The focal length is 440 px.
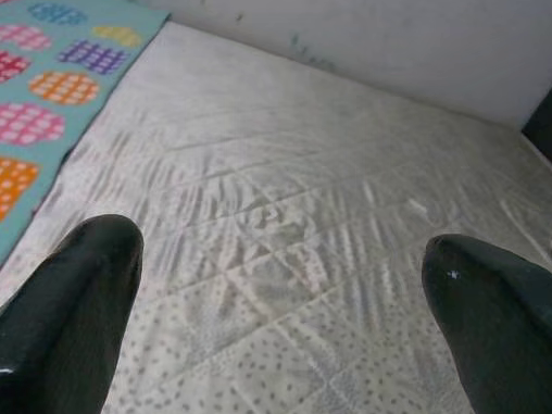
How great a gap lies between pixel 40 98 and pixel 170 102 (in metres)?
0.25

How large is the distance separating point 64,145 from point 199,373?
17.18 inches

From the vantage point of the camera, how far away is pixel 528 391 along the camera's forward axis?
6.8 centimetres

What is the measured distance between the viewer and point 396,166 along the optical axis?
1.03m

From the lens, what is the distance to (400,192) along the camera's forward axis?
0.94m

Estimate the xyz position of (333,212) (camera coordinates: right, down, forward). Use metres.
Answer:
(0.102, 0.011, 0.797)

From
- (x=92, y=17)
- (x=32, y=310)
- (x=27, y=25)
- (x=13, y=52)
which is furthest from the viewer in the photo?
(x=92, y=17)

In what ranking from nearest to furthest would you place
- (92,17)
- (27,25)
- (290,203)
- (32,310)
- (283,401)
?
(32,310), (283,401), (290,203), (27,25), (92,17)

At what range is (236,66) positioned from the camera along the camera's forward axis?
119.5cm

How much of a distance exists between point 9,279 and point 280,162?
1.733 feet

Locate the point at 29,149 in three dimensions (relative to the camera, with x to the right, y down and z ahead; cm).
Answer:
(-37.1, -8.7, 65.4)

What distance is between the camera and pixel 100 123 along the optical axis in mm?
778

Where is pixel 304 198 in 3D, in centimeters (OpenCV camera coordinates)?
(5.2, -1.5, 80.1)

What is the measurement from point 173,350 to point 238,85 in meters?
0.77

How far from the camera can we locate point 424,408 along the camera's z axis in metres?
0.53

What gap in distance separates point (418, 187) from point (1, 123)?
812 millimetres

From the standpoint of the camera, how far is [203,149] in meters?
0.82

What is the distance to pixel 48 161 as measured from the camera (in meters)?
0.65

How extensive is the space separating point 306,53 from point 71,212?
102.2cm

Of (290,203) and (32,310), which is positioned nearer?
(32,310)

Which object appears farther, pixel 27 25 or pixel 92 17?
pixel 92 17

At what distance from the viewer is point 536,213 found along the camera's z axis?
1.09 meters

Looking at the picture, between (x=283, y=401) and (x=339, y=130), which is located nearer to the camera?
(x=283, y=401)
